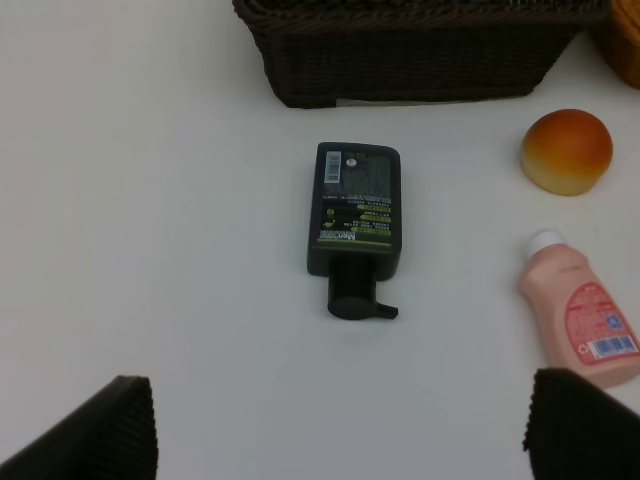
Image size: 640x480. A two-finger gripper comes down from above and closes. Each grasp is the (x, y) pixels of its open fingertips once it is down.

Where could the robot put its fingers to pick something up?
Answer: [[293, 229], [409, 239]]

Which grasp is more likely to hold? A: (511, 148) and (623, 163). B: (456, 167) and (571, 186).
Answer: A

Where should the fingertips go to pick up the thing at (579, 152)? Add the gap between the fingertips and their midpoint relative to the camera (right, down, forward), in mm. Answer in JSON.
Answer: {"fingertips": [[513, 154], [620, 156]], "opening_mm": 86, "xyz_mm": [190, -70, 481]}

